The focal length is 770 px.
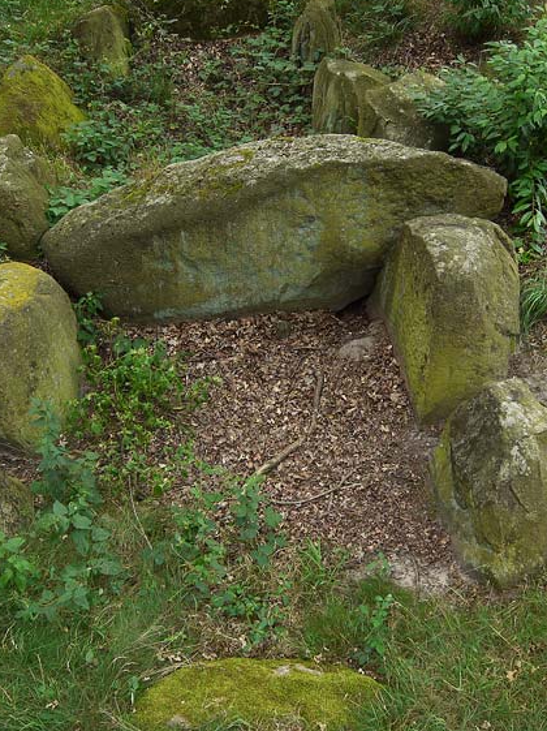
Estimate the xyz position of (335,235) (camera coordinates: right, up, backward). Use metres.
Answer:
(0.32, 0.68, -4.02)

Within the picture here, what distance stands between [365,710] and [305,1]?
5865 millimetres

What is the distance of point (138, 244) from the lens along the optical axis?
13.3 ft

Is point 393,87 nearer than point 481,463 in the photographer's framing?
No

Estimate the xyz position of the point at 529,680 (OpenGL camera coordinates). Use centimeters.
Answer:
(86, -106, -266)

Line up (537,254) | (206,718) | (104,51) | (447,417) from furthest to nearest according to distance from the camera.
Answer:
1. (104,51)
2. (537,254)
3. (447,417)
4. (206,718)

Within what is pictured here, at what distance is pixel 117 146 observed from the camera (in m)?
5.27

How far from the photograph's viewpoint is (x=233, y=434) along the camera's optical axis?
375 centimetres

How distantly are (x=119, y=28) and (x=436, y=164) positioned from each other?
357 cm

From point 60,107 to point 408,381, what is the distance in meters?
3.26

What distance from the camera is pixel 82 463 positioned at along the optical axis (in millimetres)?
3282

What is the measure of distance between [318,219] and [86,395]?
4.86 feet

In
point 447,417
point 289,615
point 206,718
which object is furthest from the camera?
point 447,417

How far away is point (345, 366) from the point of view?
4.02 m

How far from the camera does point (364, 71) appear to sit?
5325mm

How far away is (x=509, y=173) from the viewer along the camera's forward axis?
4579 mm

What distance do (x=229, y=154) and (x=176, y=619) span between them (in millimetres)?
2417

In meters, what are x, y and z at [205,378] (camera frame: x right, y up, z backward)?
(-0.36, -0.07, -3.98)

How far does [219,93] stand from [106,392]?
329 cm

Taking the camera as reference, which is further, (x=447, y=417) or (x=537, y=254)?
(x=537, y=254)

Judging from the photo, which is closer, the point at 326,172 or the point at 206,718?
the point at 206,718

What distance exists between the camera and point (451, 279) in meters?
3.52

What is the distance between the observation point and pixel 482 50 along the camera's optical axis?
5.96m
